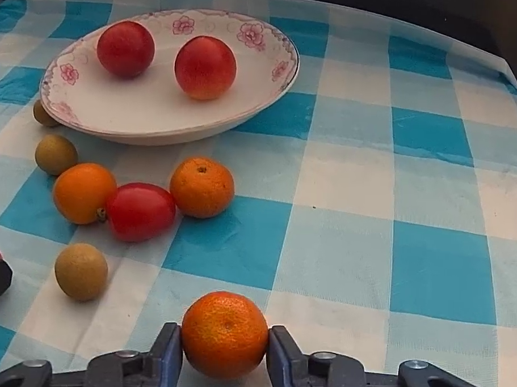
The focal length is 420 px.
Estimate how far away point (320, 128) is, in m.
0.270
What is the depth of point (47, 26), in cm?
38.9
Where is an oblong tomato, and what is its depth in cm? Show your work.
Location: (140, 212)
Edge pixels: (105, 212), (175, 212)
Size in the image = 175 - 105 = 70 px
Real size: about 3.6 cm
Depth = focal length * real size / size in the image = 420 * 3.6 / 70 = 21.6 cm
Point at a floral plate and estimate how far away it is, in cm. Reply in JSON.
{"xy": [147, 110], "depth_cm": 28.2}
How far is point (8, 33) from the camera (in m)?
0.383
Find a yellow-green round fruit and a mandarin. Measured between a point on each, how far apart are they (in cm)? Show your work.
Yellow-green round fruit: at (80, 268), depth: about 18.7 cm
Mandarin: at (222, 330), depth: about 13.2 cm
Gap across the image: about 6.7 cm
Depth gap = 18.7 - 13.2 = 5.5 cm
Total distance = sqrt(gap across the image^2 + depth gap^2) = sqrt(6.7^2 + 5.5^2) = 8.7 cm
